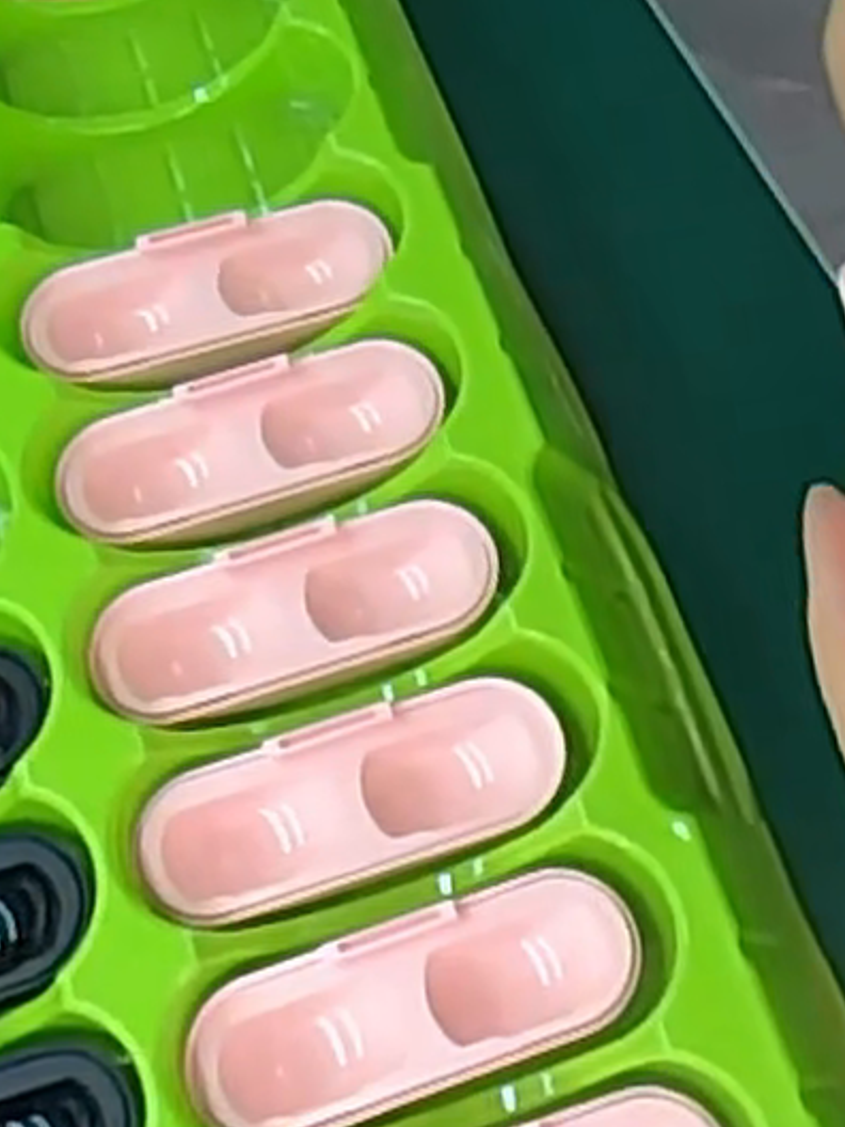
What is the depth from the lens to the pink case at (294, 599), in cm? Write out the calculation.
Edges: (92, 682), (496, 544)
Actual size across the view ≈ 6.9 cm
Size in pixels = sqrt((496 - 92)^2 + (682 - 544)^2) = 427 px
Focal length ≈ 1610 px
Depth = focal length * actual size / size in pixels = 1610 * 6.9 / 427 = 26.0 cm
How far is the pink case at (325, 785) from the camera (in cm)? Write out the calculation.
Edges: (141, 876), (563, 728)
Actual size across the view ≈ 6.8 cm
Size in pixels = sqrt((563 - 141)^2 + (876 - 728)^2) = 447 px
Depth = focal length * actual size / size in pixels = 1610 * 6.8 / 447 = 24.5 cm
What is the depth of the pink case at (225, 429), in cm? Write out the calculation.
Edges: (59, 507), (443, 387)
Actual size across the view ≈ 6.8 cm
Size in pixels = sqrt((443 - 59)^2 + (507 - 387)^2) = 402 px
Depth = focal length * actual size / size in pixels = 1610 * 6.8 / 402 = 27.2 cm
